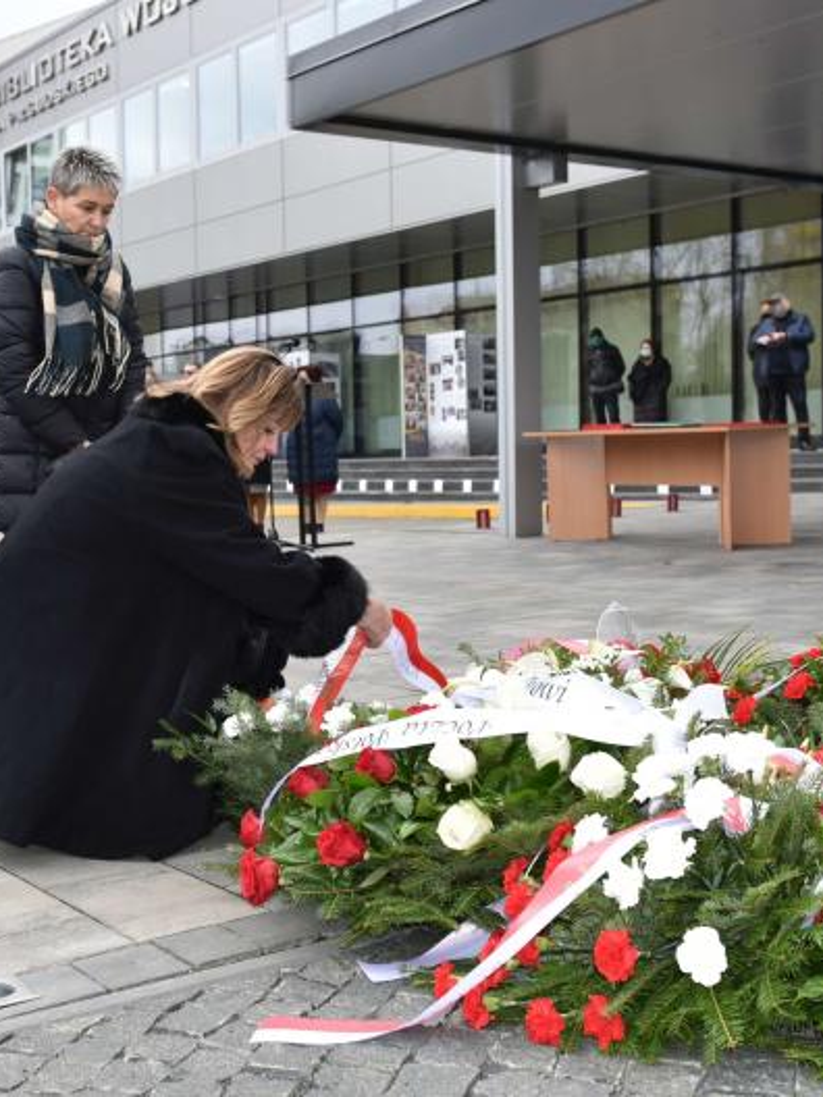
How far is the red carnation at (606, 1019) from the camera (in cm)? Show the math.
Opposite edges: (604, 995), (604, 1050)
Physical span ≈ 8.8 cm
Span in the image = 1050 − 995 = 55 px
Focal length ≈ 1500 px
Depth = focal length × physical span / span in the image = 1500 × 8.8 / 55 = 240.0 cm
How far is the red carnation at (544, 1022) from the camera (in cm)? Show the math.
Opposite edges: (544, 998), (544, 1045)
Physical span ≈ 7.8 cm
Span in the image = 1045 − 998 = 47 px
Depth = focal length × physical span / span in the image = 1500 × 7.8 / 47 = 248.9 cm
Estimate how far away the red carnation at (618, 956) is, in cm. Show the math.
Opposite edges: (615, 929), (615, 983)
Physical span ≈ 8.7 cm
Span in the image = 983 − 929 = 54 px
Depth = focal length × physical span / span in the image = 1500 × 8.7 / 54 = 241.7 cm
